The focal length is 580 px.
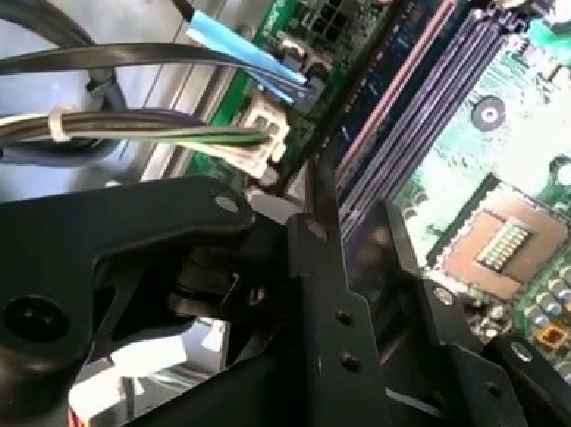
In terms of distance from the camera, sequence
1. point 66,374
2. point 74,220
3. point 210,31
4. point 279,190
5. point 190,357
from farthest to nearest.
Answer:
point 190,357, point 279,190, point 210,31, point 74,220, point 66,374

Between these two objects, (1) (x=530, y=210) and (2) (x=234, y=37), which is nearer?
(2) (x=234, y=37)

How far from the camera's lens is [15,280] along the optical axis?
2.79 inches

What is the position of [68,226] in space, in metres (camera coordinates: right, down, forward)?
(-0.031, 0.002, 0.084)

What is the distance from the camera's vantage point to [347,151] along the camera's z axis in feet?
0.55

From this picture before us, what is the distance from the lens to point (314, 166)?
0.15m

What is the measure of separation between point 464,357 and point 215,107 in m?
0.13

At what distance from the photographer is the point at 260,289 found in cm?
10.9

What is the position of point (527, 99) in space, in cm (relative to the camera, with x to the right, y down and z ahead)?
(8.2, -3.9, 19.2)

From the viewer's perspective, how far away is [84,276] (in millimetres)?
77

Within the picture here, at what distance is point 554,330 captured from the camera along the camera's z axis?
0.767 ft

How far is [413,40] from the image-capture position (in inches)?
6.09

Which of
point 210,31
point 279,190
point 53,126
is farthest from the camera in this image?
point 279,190

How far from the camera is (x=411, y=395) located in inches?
3.72

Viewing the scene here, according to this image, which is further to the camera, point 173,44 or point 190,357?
point 190,357

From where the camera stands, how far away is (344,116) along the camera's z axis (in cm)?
17.6

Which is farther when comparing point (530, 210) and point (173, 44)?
point (530, 210)

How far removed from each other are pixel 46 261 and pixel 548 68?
0.17 metres

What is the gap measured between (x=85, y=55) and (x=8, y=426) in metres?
0.10

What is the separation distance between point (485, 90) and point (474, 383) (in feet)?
0.42

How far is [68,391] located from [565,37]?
0.591 ft

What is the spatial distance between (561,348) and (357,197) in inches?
4.90

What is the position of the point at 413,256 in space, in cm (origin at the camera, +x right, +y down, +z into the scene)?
(3.0, 1.0, 13.4)
